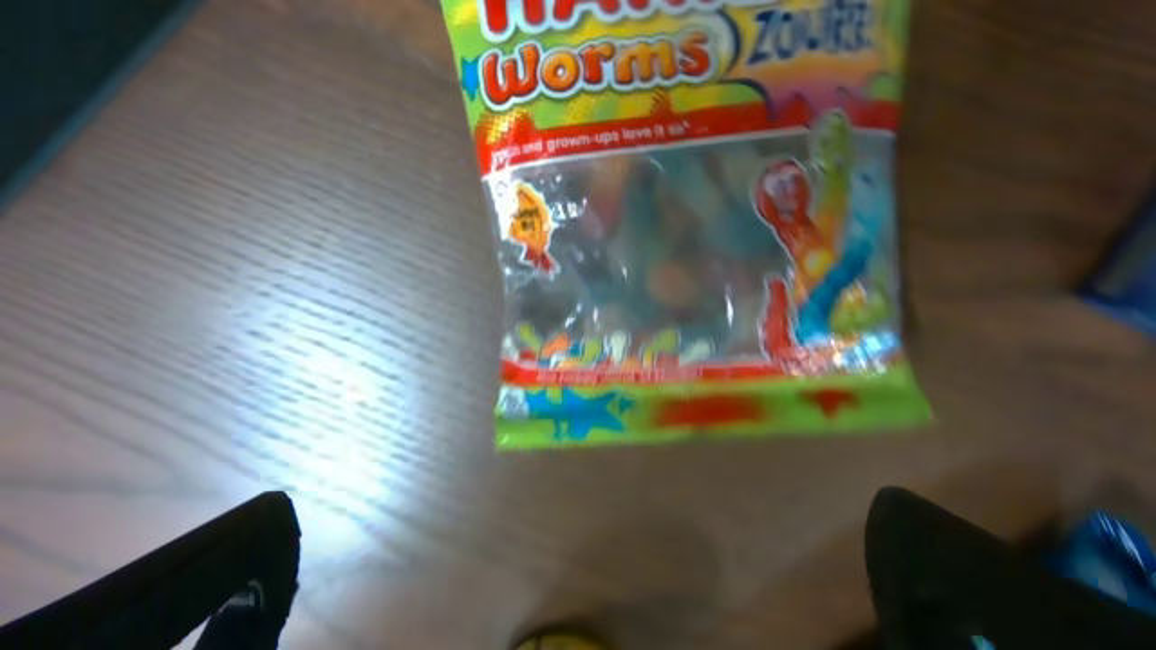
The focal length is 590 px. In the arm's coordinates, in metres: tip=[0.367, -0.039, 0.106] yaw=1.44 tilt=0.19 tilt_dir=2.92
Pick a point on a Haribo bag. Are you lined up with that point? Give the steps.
Haribo bag: at (683, 120)
Where the gripper would land: (568, 355)
Offset right in the image ≈ 0.033 m
Offset up in the image ≈ 0.073 m
Image right, in the arm's axes = (cos(yaw), sin(yaw)) = (cos(1.44), sin(1.44)) = (0.130, 0.991)
Image up, in the arm's axes = (-sin(yaw), cos(yaw)) = (-0.991, 0.130)
Move = offset right × image right + offset up × image up = 0.033 × (0.130, 0.991) + 0.073 × (-0.991, 0.130) = (-0.068, 0.042) m
New position = tip + move = (0.367, -0.039) + (-0.068, 0.042) = (0.299, 0.003) m
Length of the move = √((-0.068)² + 0.042²) = 0.080 m
Lined up (within 0.02 m)? 0.080 ≥ 0.02, so no
